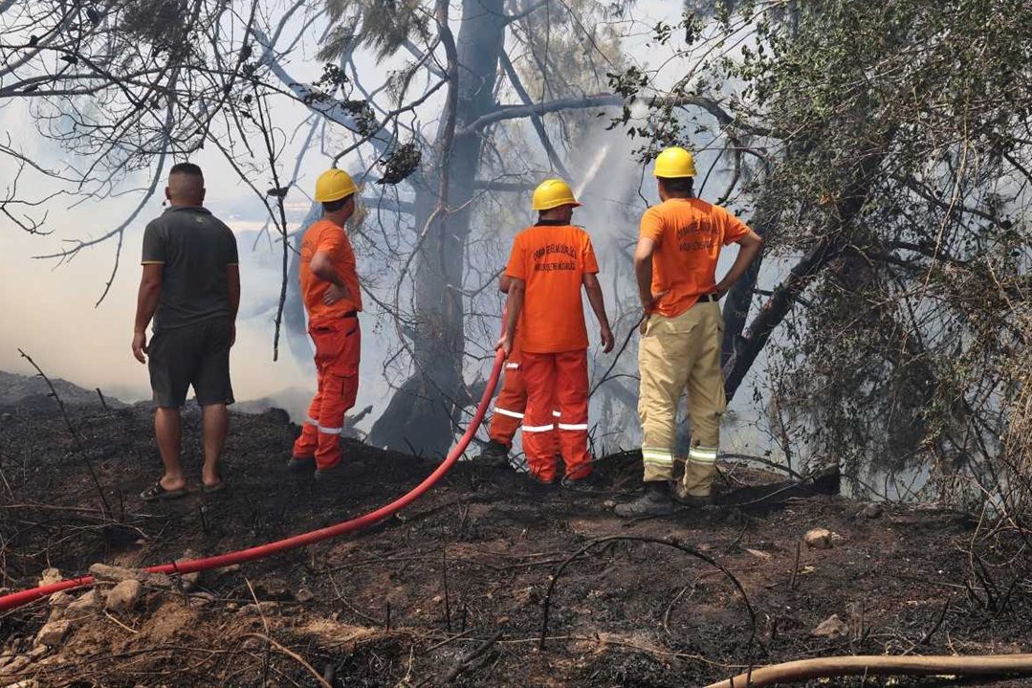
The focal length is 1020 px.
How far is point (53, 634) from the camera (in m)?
3.22
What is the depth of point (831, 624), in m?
3.34
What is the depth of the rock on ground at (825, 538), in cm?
450.4
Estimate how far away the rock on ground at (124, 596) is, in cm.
333.6
